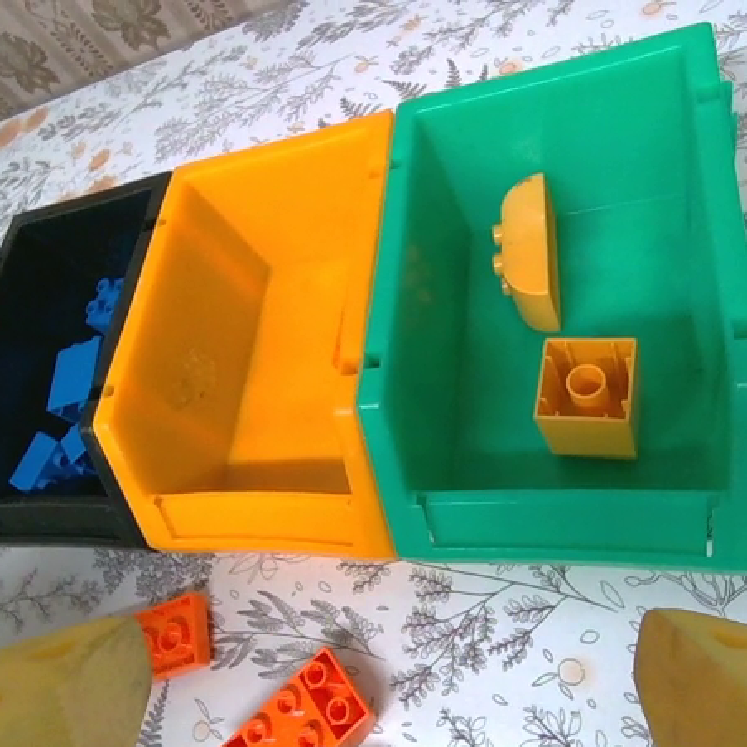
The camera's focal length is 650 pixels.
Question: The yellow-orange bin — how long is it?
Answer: 18.0 centimetres

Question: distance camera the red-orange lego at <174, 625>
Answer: 29.1 centimetres

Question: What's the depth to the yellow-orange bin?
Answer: 32.8 centimetres

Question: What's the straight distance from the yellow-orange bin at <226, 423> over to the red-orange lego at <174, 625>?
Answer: 9.8 centimetres

